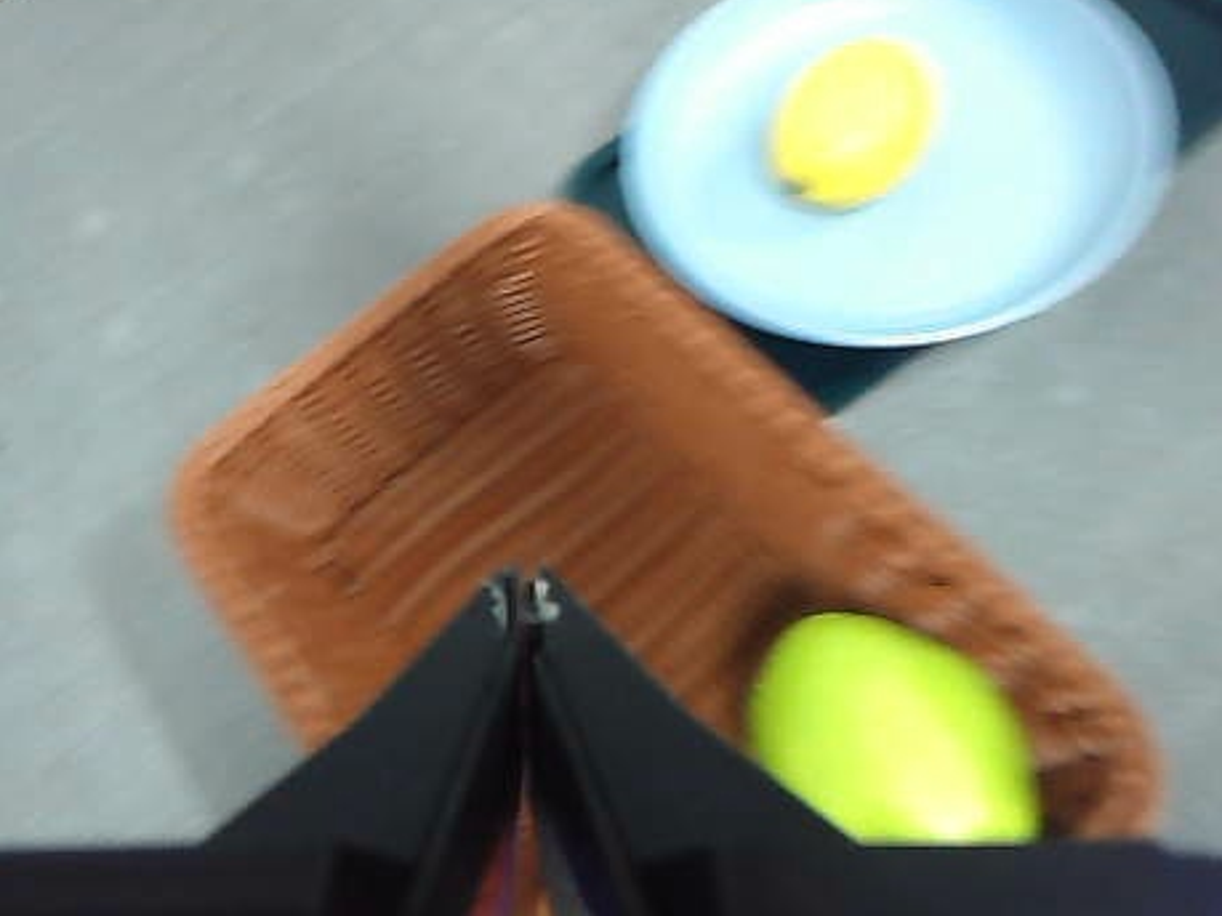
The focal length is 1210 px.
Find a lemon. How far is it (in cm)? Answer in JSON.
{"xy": [855, 118], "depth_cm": 46.0}
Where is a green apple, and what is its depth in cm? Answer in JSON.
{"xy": [879, 722], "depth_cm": 32.6}
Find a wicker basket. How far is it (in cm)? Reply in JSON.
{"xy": [536, 406], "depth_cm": 48.7}
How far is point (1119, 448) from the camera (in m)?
0.430
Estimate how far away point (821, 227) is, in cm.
49.6
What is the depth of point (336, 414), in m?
0.467
